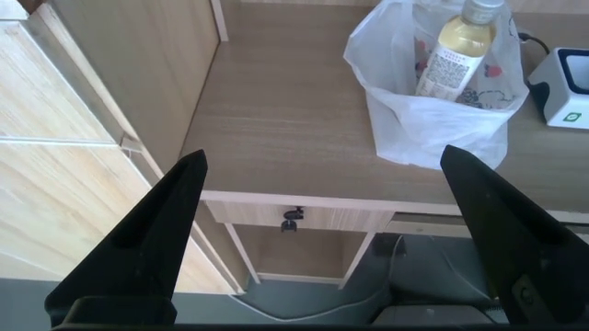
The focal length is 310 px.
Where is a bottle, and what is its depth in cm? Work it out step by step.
Pixel: (467, 35)
Edge pixels: (438, 38), (482, 57)
Apparent span = √((482 - 438)² + (57 - 38)²) = 48 px
Physical span ≈ 5.5 cm
Distance from the camera = focal length × physical span / apparent span = 310 × 5.5 / 48 = 35.5 cm
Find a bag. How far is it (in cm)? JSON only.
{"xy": [420, 123], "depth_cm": 35.2}
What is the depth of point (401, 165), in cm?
41.0
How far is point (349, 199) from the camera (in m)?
0.385
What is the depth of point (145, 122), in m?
0.332
